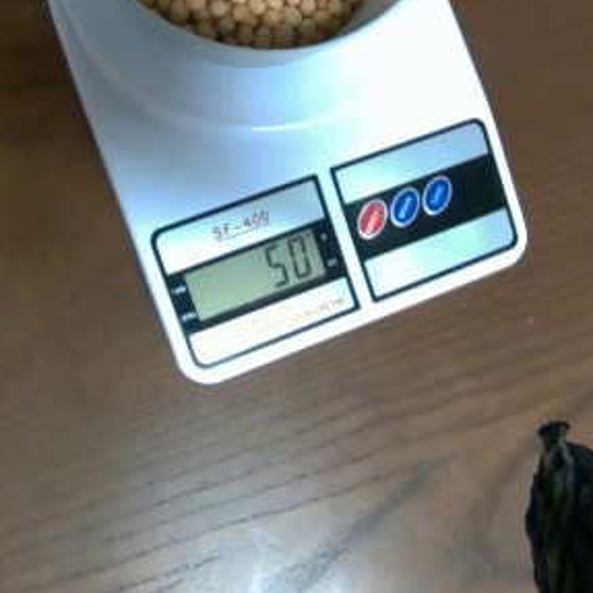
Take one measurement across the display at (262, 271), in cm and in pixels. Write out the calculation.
Real size ~ 5.1 cm
Opposite edges: (193, 297), (319, 251)
Size in the image = sqrt((319 - 193)**2 + (297 - 251)**2) = 134 px
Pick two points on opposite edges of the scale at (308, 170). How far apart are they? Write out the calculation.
Real size ~ 15.0 cm
Opposite edges: (99, 146), (453, 19)
Size in the image = sqrt((453 - 99)**2 + (146 - 19)**2) = 376 px
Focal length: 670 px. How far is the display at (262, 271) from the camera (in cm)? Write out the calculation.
Distance = focal length * real size / size in the image = 670 * 5.1 / 134 = 25.5 cm
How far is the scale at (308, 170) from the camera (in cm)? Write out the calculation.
Distance = focal length * real size / size in the image = 670 * 15.0 / 376 = 26.7 cm
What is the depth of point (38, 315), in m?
0.259
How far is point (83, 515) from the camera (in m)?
0.255
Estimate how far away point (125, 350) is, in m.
0.263
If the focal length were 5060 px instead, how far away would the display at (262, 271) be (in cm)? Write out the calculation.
Distance = focal length * real size / size in the image = 5060 * 5.1 / 134 = 192.6 cm
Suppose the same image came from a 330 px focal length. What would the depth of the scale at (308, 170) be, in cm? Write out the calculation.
Distance = focal length * real size / size in the image = 330 * 15.0 / 376 = 13.2 cm
